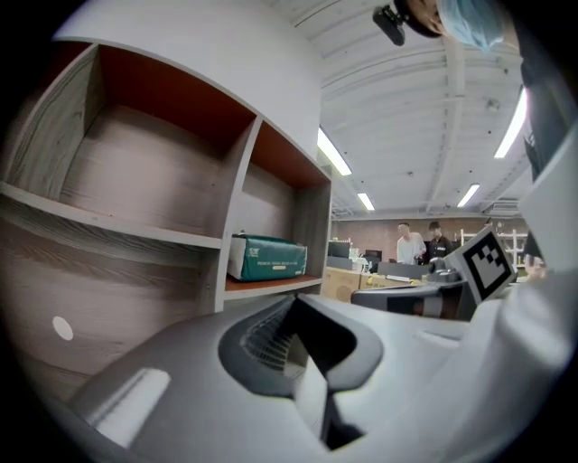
Let me know whether the surface at (276, 243) is farther from the camera than 100 millimetres. Answer yes or no.
Yes.
Give me the depth of the surface at (307, 287). In millimeters, please. Roughly is fine. Tell me briefly.
It's 347 millimetres away.
What's the camera's distance to the surface at (225, 211) in millimeters? Roughly is fine. Tell me briefly.
Depth: 166 millimetres.
whether the surface at (361, 269) is farther from the viewer than the surface at (330, 174)
Answer yes or no.
Yes.
What is the Euclidean distance between the surface at (275, 306) and the surface at (330, 174) in millimeters? Roughly is fine. Tell me briefly.
Close to 377 millimetres.
What distance separates the surface at (275, 306) from the camera in millimeters? Roughly is fine. Tell me briefly.
Approximately 88 millimetres.
What's the as-the-crow-flies distance from the surface at (391, 161) to the surface at (361, 269) in millimeters? Roughly is fine. Tell me briefly.
Roughly 2063 millimetres in a straight line.
what depth is the surface at (391, 161) at
In millimeters, please. Roughly is fine. Tell me briefly.
The depth is 2048 millimetres.
